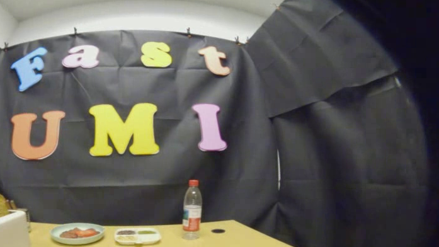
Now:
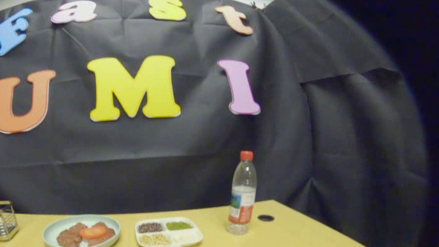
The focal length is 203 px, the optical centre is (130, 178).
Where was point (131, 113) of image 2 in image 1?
[121, 151]
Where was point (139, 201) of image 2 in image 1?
[123, 218]
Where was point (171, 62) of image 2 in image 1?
[153, 108]
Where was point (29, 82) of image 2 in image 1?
[44, 119]
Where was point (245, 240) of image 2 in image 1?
[194, 243]
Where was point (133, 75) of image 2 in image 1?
[123, 120]
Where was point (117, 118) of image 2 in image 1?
[110, 154]
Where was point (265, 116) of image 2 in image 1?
[232, 150]
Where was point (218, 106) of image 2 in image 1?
[190, 144]
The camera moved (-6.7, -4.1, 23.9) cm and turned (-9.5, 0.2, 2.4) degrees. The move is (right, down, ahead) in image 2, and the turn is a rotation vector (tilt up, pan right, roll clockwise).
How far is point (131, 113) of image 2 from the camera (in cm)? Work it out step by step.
Same point in image 1: (121, 151)
Lens distortion: too large to triangulate
Estimated depth ≈ 74.7 cm
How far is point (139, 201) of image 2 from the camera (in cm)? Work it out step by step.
Same point in image 1: (123, 218)
Lens distortion: too large to triangulate
Estimated depth ≈ 79.6 cm
